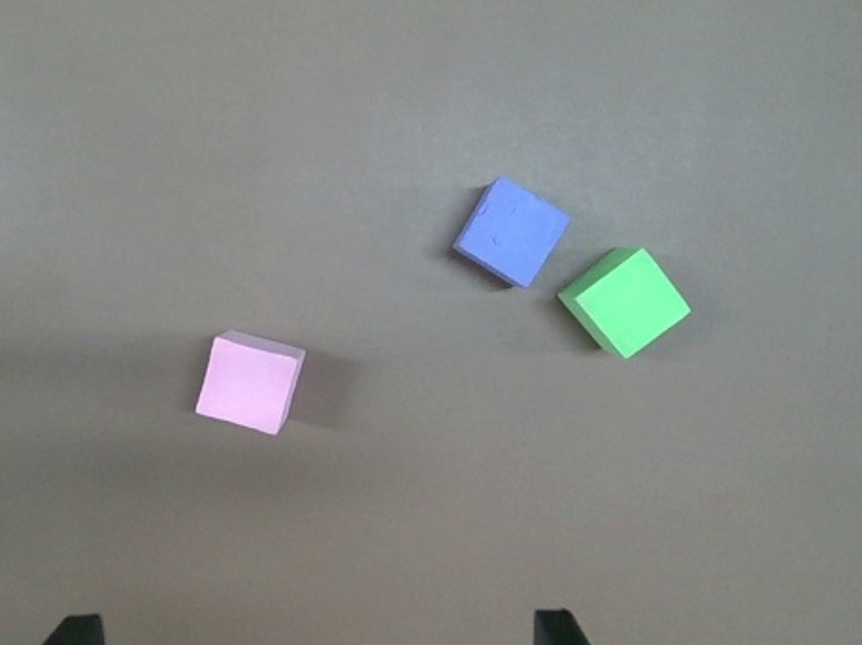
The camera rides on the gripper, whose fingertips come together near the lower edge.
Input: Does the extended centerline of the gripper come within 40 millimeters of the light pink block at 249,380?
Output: no
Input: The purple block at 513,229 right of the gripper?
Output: yes
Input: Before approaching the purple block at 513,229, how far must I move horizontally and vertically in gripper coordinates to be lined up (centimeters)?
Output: 11.5 to the right and 10.7 up
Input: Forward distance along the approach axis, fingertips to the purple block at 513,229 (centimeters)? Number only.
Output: 36.4
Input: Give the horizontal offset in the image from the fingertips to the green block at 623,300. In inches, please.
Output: 7.6 to the right
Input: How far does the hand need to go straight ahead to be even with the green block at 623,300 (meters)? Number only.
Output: 0.362
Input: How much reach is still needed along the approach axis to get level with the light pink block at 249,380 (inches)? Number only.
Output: 14.6
